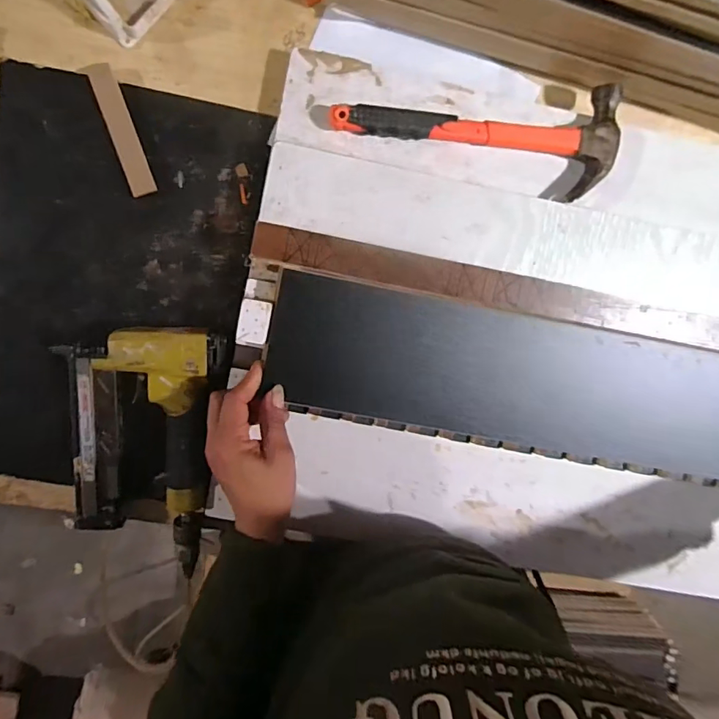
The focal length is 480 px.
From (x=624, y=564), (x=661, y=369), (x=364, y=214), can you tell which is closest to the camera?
(x=364, y=214)

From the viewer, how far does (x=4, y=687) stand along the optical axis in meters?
1.125

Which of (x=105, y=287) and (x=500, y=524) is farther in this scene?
(x=500, y=524)

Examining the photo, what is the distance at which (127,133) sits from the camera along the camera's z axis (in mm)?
391

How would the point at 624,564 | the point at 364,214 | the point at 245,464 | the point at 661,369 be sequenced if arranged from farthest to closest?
the point at 624,564 → the point at 661,369 → the point at 364,214 → the point at 245,464

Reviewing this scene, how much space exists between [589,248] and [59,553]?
1334mm

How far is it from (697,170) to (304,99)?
371mm

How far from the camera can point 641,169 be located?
1.549ft

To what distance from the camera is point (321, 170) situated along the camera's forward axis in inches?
15.90

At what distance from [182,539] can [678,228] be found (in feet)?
1.765

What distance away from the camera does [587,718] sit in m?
0.248

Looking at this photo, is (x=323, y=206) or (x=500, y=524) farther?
(x=500, y=524)

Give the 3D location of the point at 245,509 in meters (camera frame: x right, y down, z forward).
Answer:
(-0.090, 0.115, 0.378)

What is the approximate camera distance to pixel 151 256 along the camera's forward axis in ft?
1.383

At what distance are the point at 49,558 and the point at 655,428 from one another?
1314 millimetres

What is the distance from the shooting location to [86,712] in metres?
1.076

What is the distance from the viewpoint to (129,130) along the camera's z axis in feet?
1.285

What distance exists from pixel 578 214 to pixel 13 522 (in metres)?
1.349

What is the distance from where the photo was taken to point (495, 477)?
50.2 cm

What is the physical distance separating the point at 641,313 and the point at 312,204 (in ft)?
1.001

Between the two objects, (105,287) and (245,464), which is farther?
(105,287)

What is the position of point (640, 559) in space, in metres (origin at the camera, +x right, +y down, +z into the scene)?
(0.276, 0.197, 0.546)

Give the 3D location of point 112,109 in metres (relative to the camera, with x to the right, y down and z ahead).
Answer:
(-0.217, -0.220, 0.384)
